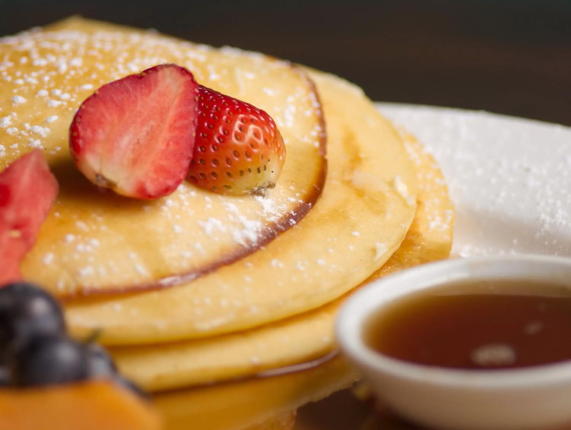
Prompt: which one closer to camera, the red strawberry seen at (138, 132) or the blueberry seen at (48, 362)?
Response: the blueberry

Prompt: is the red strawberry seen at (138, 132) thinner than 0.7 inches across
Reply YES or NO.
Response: NO

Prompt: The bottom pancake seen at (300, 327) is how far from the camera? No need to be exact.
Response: 10 inches

